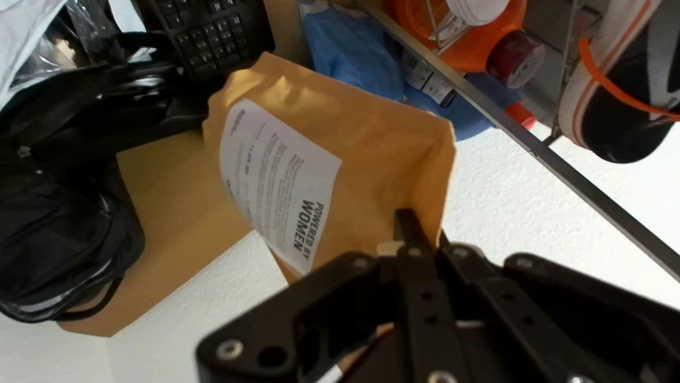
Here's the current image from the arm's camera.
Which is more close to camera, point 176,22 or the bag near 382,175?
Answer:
The bag near 382,175
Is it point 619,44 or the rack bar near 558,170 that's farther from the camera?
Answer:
The rack bar near 558,170
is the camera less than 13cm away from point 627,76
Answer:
No
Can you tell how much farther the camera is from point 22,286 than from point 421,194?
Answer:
51.2cm
